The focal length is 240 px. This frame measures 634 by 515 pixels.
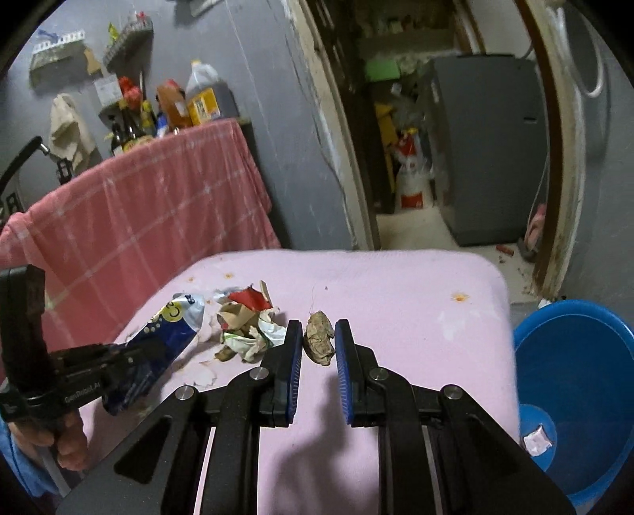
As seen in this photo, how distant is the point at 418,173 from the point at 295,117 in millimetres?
1054

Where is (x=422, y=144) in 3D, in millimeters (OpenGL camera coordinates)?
(672, 747, -1276)

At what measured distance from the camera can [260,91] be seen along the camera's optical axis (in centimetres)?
54.4

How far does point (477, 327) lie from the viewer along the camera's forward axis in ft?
0.480

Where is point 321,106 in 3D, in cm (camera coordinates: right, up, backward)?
(1.8, 41.0, -54.0)

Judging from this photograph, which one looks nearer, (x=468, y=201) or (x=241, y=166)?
(x=241, y=166)

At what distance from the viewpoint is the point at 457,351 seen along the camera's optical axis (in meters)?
0.137

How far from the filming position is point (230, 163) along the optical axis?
53.4 centimetres

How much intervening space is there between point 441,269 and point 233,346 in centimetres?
20.1

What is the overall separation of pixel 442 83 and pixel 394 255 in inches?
32.82

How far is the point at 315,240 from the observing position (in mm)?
788

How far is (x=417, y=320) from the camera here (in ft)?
0.565

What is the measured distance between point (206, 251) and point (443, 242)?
1067 mm

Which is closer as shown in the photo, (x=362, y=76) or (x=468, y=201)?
(x=468, y=201)

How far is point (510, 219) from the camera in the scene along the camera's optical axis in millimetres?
817

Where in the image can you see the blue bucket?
(575, 380)

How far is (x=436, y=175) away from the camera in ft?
3.983

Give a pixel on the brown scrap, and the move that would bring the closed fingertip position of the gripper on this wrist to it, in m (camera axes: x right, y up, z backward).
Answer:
(319, 343), offset (0.002, -0.006, 0.003)

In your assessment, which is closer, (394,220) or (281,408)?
(281,408)
